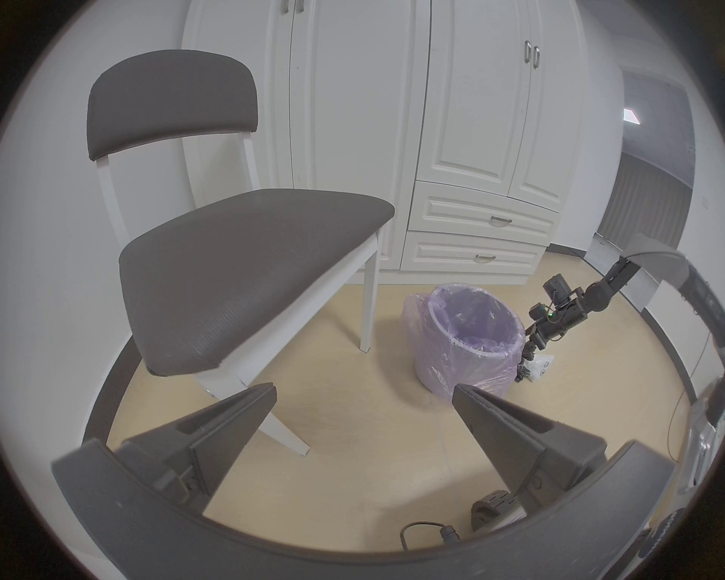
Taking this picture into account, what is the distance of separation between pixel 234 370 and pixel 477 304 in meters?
0.536

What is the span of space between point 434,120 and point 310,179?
17.02 inches

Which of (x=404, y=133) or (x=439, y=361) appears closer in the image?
(x=439, y=361)

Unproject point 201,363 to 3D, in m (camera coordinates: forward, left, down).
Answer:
(0.089, 0.092, 0.042)

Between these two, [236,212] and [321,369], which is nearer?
[236,212]

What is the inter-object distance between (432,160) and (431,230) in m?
0.252

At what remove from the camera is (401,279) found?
85.1cm

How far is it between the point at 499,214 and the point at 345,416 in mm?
886

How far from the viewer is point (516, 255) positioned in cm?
78.9

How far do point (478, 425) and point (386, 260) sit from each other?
29.35 inches

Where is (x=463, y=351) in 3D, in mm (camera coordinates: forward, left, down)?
(328, -186, 112)

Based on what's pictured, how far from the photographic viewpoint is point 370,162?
54.3 centimetres

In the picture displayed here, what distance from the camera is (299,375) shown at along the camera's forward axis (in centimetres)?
51.3

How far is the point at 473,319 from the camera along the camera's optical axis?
0.487 m

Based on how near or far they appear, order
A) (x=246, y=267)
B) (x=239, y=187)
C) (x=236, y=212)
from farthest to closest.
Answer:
1. (x=239, y=187)
2. (x=236, y=212)
3. (x=246, y=267)

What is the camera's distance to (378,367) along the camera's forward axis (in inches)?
21.59

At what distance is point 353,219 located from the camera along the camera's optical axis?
0.233 m

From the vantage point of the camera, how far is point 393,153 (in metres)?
0.529

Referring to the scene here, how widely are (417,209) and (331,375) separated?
61.0 cm

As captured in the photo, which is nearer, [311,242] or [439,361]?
[311,242]

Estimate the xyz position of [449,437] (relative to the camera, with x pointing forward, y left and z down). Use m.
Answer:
(0.390, -0.217, 0.362)

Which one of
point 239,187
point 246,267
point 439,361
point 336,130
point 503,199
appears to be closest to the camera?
point 246,267

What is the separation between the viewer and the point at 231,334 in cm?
10.2
